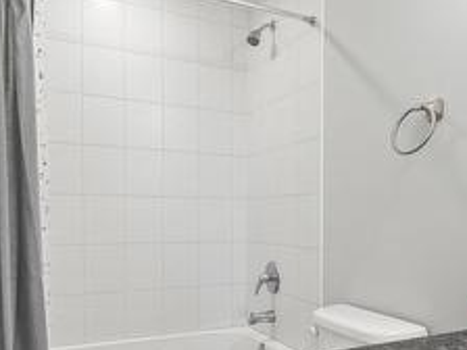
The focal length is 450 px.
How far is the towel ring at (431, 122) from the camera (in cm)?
143.6
